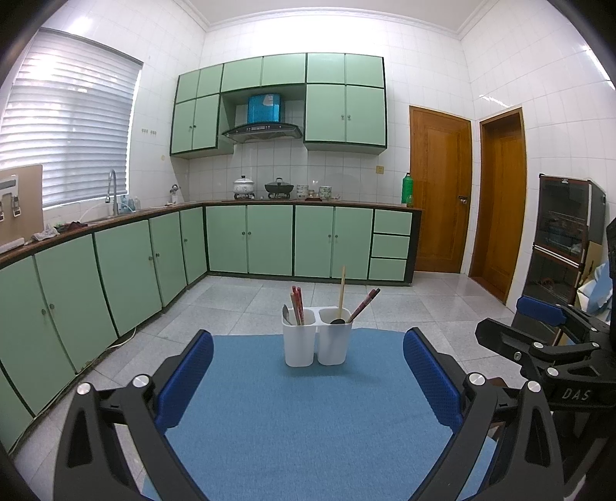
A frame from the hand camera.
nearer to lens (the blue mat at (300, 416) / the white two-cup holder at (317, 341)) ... blue mat
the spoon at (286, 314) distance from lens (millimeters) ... 515
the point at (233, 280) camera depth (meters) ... 2.33
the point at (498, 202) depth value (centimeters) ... 208
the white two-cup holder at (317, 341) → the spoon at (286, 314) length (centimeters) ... 10
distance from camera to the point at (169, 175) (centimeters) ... 224
